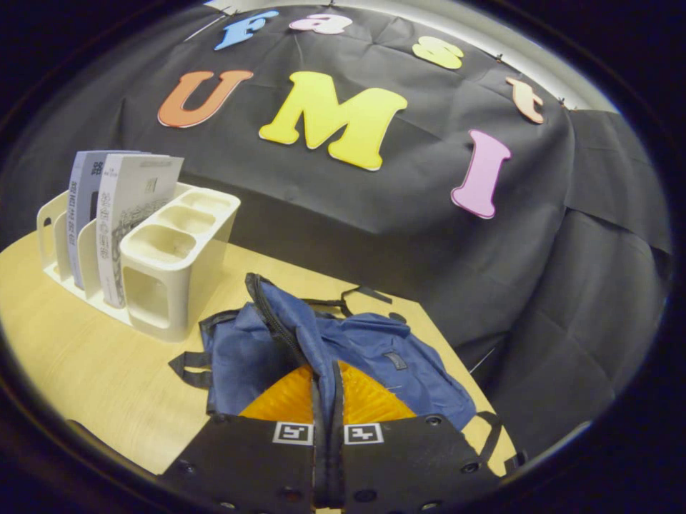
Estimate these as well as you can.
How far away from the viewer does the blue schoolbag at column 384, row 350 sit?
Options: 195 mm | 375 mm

375 mm

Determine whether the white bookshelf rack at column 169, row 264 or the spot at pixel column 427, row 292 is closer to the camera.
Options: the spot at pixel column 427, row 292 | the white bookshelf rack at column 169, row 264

the white bookshelf rack at column 169, row 264

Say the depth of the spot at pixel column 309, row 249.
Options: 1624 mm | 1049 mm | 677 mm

677 mm

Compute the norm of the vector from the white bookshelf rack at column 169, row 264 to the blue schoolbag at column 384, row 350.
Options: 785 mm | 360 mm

360 mm

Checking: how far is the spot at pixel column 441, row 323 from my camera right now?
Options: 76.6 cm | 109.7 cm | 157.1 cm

76.6 cm

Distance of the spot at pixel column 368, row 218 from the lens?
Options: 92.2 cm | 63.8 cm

63.8 cm

